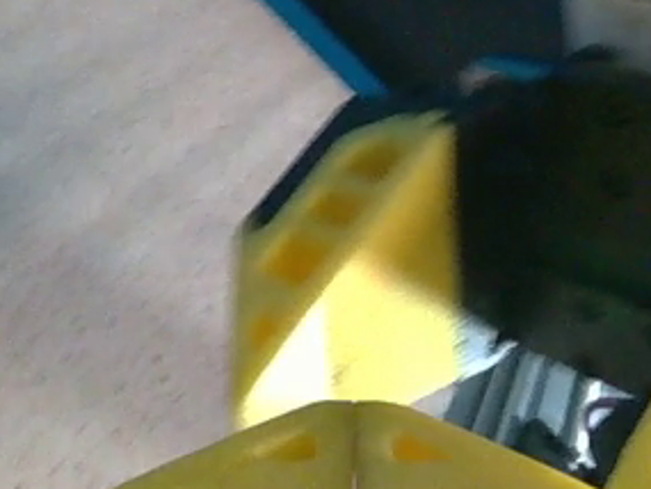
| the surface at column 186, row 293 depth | 0.486 m |
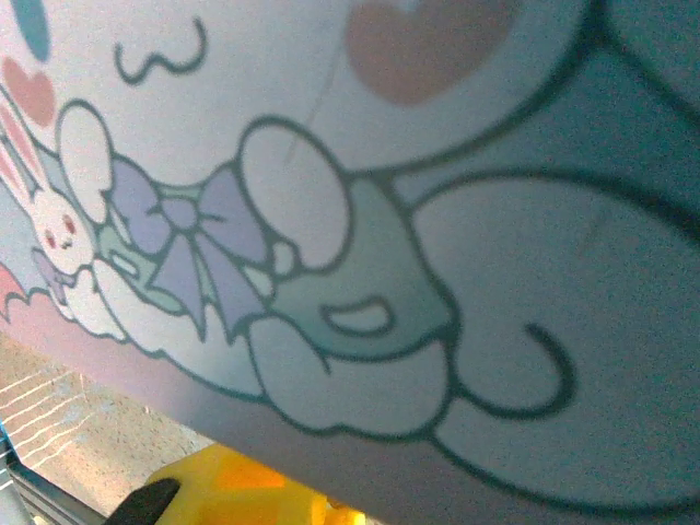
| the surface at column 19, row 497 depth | 0.525 m |
